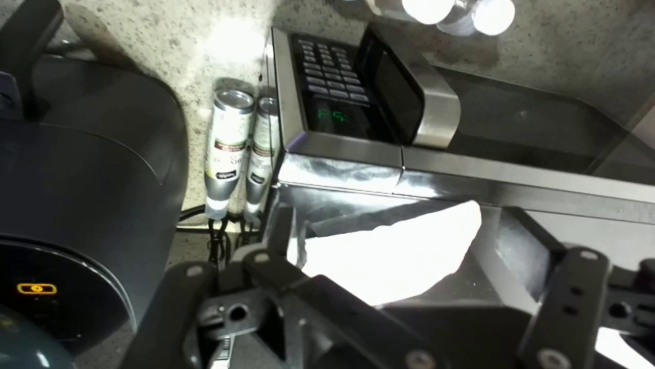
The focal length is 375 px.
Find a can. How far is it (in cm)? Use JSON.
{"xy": [225, 148], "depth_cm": 51.1}
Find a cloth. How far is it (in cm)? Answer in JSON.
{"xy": [394, 251], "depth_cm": 33.4}
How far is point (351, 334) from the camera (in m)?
0.078
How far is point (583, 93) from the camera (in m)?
0.590
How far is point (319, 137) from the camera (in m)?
0.265
